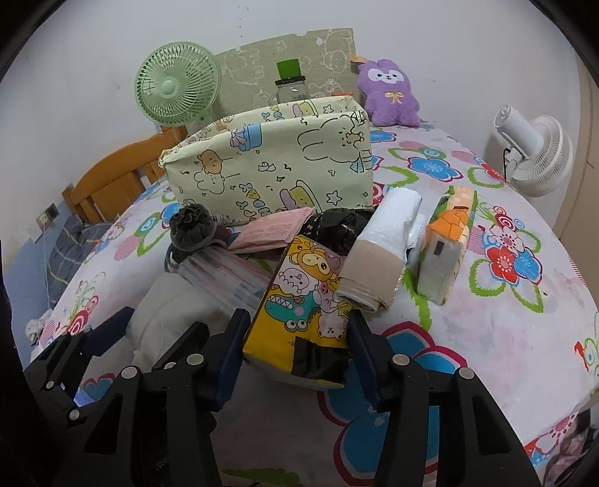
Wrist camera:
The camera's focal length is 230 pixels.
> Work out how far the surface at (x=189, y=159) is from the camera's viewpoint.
Approx. 179 mm
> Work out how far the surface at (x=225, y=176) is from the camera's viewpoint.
Approx. 193 mm
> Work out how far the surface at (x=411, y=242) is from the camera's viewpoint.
Approx. 131 mm
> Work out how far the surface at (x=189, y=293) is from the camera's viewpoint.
Approx. 152 mm
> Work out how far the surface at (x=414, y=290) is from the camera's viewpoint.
Approx. 144 mm
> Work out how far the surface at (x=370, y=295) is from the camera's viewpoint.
Approx. 110 mm
